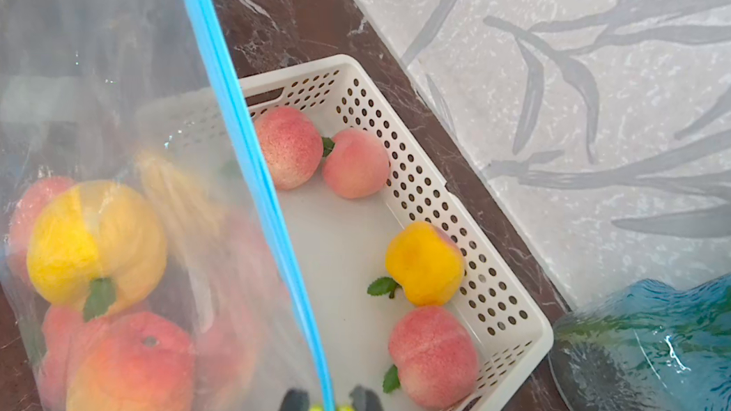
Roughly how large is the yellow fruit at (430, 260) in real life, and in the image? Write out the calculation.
Actual size ≈ 6.2 cm
Endpoints: (401, 286), (452, 242)
Size in pixels = √((452 - 401)² + (286 - 242)²) = 67 px
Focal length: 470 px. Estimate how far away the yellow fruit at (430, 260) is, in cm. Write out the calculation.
Distance from the camera = focal length · actual size / size in pixels = 470 · 6.2 / 67 = 43.5 cm
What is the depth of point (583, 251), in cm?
58.4
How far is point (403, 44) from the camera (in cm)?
73.4
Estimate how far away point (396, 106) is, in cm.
65.2
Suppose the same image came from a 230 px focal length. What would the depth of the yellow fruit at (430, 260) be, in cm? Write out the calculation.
Distance from the camera = focal length · actual size / size in pixels = 230 · 6.2 / 67 = 21.3 cm
